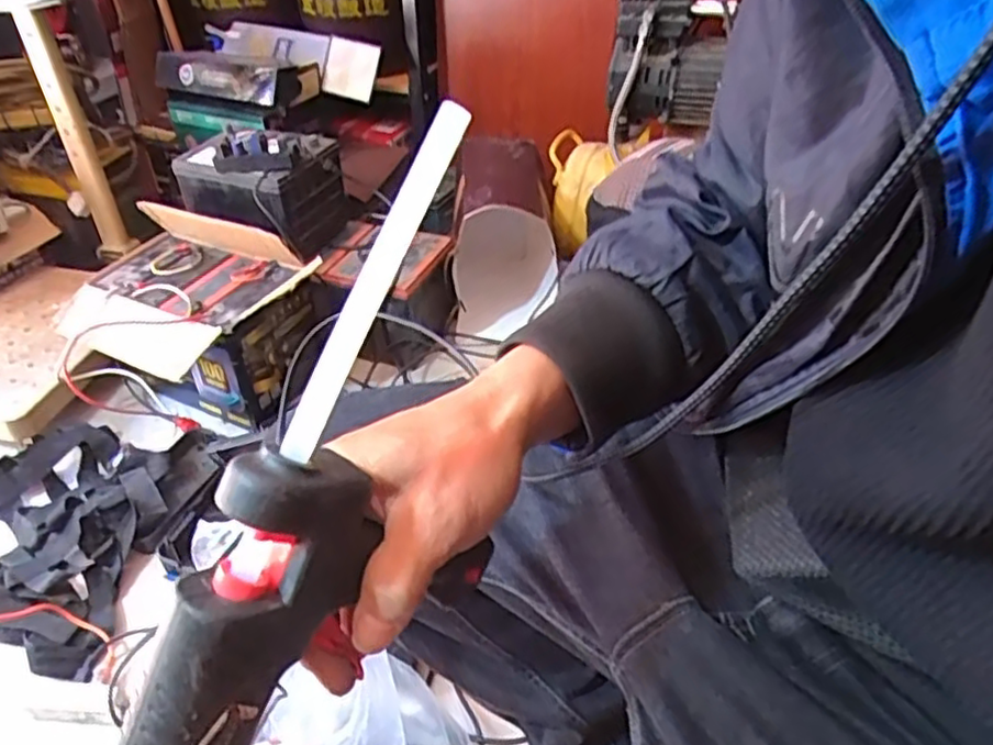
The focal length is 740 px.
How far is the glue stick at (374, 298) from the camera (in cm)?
26.8
